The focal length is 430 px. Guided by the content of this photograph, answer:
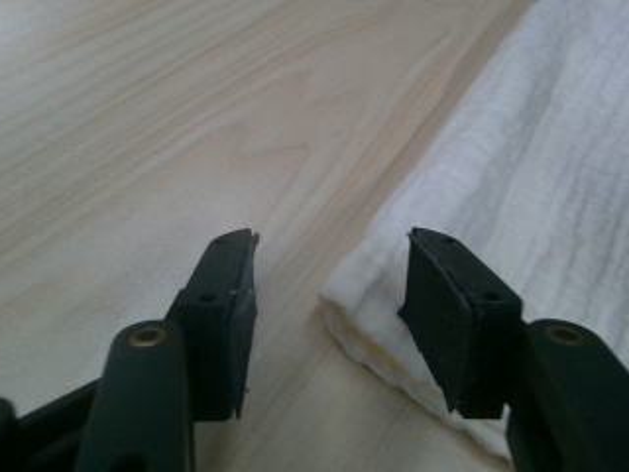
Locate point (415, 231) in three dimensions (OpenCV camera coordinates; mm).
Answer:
(23, -1, 98)

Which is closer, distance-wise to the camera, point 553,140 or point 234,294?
point 234,294

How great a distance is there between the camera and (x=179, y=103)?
0.143 meters

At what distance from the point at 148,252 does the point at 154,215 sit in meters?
0.012

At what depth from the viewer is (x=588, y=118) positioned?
0.197 meters

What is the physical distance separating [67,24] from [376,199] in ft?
0.408

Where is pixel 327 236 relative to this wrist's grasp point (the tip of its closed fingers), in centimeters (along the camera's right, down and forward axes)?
(0.1, -0.7, 2.4)

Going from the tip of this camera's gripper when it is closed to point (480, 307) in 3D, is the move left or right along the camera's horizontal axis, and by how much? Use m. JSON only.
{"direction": "right", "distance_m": 0.023}

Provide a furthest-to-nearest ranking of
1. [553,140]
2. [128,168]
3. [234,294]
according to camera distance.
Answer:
[553,140]
[128,168]
[234,294]

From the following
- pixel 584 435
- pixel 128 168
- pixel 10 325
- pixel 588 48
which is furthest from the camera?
pixel 588 48

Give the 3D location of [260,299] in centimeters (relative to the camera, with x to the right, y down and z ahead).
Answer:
(-1.6, 1.8, 12.2)

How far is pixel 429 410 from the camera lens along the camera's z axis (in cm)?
12.2

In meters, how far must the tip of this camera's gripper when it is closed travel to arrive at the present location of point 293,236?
0.023

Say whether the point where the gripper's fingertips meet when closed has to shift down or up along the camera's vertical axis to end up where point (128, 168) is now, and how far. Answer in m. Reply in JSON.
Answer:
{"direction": "up", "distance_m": 0.028}

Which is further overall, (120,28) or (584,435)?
(120,28)

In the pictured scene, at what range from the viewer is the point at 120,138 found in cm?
13.1

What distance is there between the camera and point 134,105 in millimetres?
138

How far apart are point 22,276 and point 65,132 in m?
0.047

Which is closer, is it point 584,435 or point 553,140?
point 584,435

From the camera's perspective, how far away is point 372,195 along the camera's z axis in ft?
0.494

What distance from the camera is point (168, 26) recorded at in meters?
0.157

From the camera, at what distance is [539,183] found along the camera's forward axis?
170 millimetres

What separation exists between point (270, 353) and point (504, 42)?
177 millimetres

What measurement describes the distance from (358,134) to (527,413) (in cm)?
11.5

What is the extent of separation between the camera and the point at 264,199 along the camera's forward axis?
137 millimetres

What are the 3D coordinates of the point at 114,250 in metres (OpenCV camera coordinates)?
(-0.055, 0.004, 0.115)

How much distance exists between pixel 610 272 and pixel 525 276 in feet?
0.145
